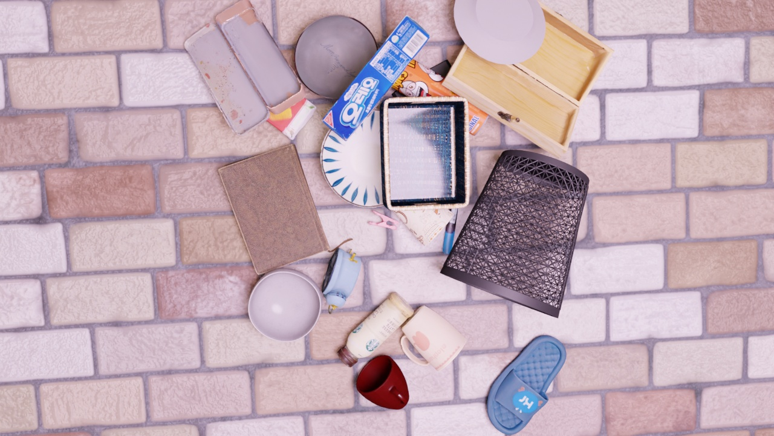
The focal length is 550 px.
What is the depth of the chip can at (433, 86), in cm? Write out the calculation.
Opposite edges: (400, 74), (484, 122)
Physical size parallel to the image plane: about 17.5 cm
Size in pixels = sqrt((484 - 400)^2 + (122 - 74)^2) = 97 px
Depth = focal length * physical size / size in pixels = 550 * 17.5 / 97 = 99.2 cm
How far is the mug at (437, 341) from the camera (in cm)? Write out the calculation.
Opposite edges: (406, 322), (452, 361)
Physical size parallel to the image plane: about 11.5 cm
Size in pixels = sqrt((452 - 406)^2 + (361 - 322)^2) = 60 px
Depth = focal length * physical size / size in pixels = 550 * 11.5 / 60 = 105.4 cm
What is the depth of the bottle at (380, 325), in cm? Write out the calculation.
Opposite edges: (342, 362), (405, 300)
Physical size parallel to the image plane: about 16.6 cm
Size in pixels = sqrt((405 - 342)^2 + (362 - 300)^2) = 88 px
Depth = focal length * physical size / size in pixels = 550 * 16.6 / 88 = 103.8 cm
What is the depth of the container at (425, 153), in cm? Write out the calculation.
Opposite edges: (425, 96), (425, 209)
Physical size parallel to the image plane: about 19.2 cm
Size in pixels = 209 - 96 = 113 px
Depth = focal length * physical size / size in pixels = 550 * 19.2 / 113 = 93.5 cm
